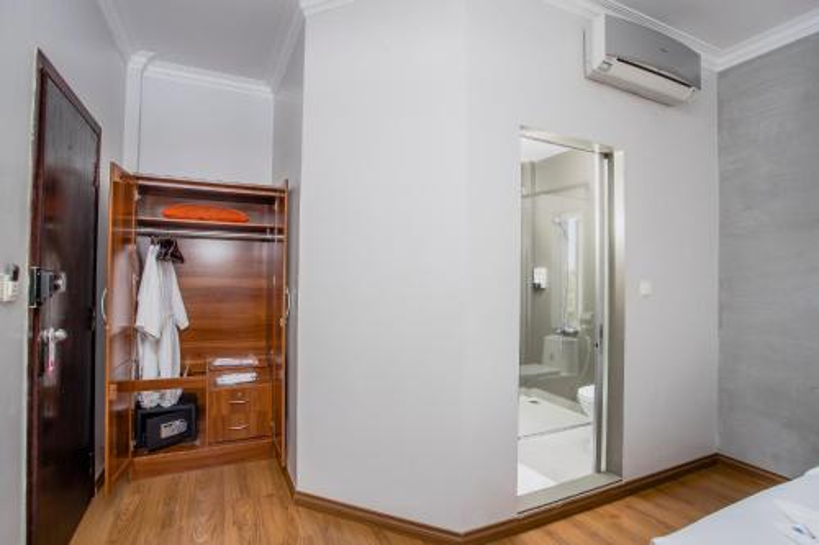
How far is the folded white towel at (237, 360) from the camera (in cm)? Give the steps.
Edge pixels: (210, 363), (258, 360)
True size ≈ 36.0 cm
Apparent size = √((258 - 210)² + (363 - 360)²) = 48 px
Focal length ≈ 380 px
Distance from the camera = focal length × true size / apparent size = 380 × 36.0 / 48 = 285.0 cm
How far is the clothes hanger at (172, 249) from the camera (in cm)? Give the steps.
Edge pixels: (157, 256), (184, 256)
True size ≈ 18.9 cm
Apparent size = 184 - 157 = 27 px
Distance from the camera = focal length × true size / apparent size = 380 × 18.9 / 27 = 266.0 cm
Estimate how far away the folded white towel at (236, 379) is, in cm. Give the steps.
Edge pixels: (215, 380), (257, 377)
True size ≈ 29.9 cm
Apparent size = √((257 - 215)² + (380 - 377)²) = 42 px
Distance from the camera = focal length × true size / apparent size = 380 × 29.9 / 42 = 270.5 cm
